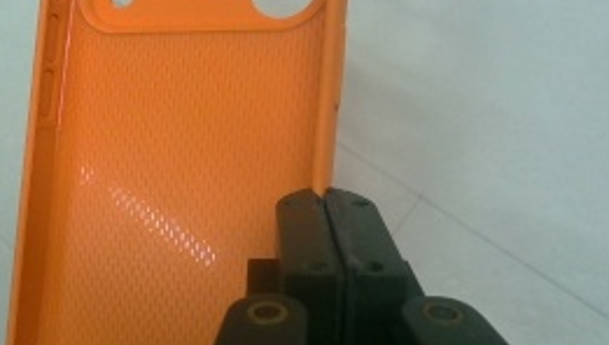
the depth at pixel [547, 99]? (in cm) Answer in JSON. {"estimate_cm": 16.3}
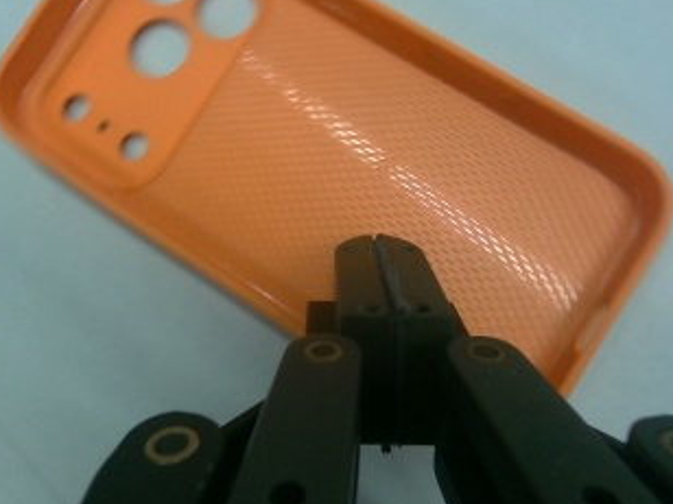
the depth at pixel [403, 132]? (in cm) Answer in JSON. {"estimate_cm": 11.6}
